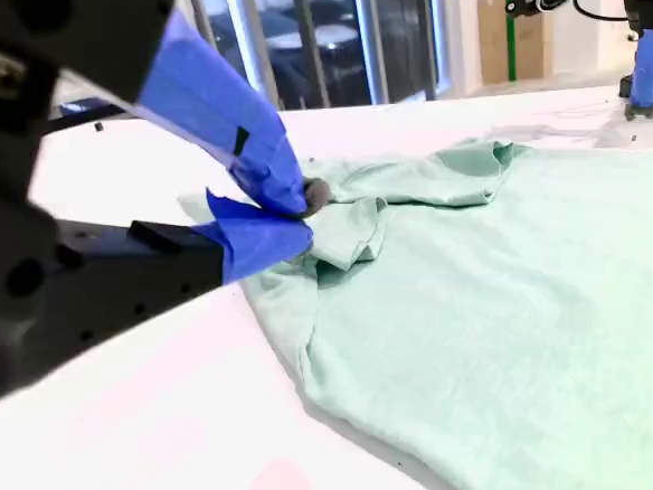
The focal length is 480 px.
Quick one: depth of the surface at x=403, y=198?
The surface at x=403, y=198 sits about 27.7cm away.

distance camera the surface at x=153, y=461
Estimated at 15.2cm.

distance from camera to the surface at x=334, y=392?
Around 15.7cm.

